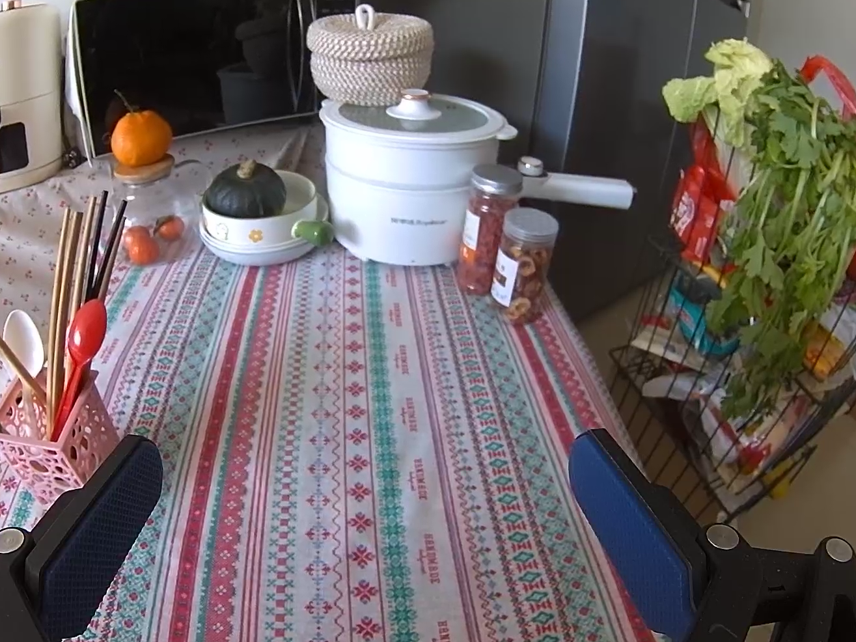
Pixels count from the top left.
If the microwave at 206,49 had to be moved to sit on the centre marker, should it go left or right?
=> right
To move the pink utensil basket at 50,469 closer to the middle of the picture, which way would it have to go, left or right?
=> right
